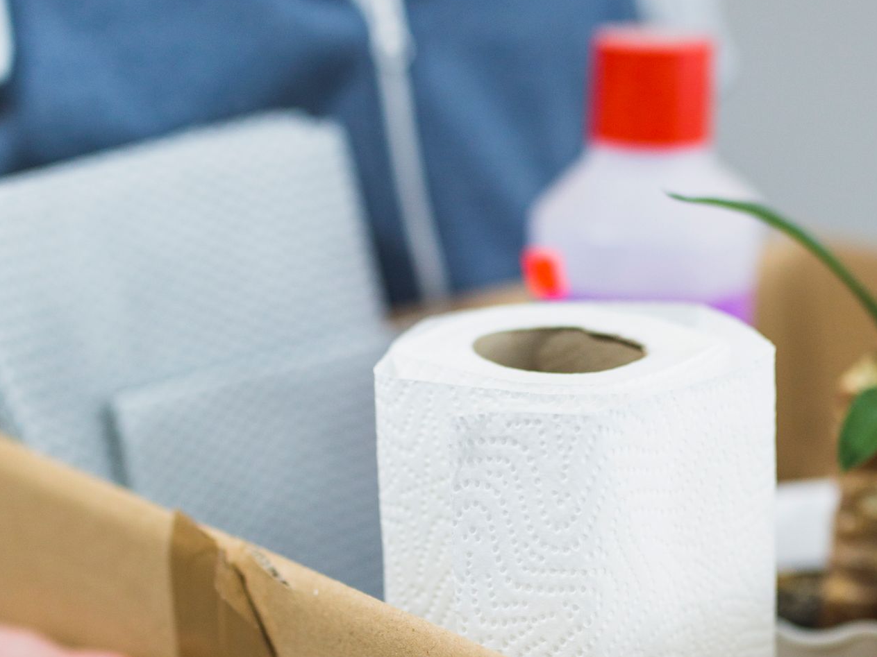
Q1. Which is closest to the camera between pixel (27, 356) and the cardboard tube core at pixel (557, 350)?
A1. The cardboard tube core at pixel (557, 350).

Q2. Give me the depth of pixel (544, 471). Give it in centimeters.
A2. 54.3 cm.

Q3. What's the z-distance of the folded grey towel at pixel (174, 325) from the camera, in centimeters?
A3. 75.1 cm.

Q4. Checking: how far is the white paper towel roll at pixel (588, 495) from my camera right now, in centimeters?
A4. 54.1 cm.

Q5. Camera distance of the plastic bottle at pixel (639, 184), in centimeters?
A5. 76.1 cm.

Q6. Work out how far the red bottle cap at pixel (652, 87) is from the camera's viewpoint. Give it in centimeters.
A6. 75.6 cm.

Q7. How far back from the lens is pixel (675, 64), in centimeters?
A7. 75.4 cm.

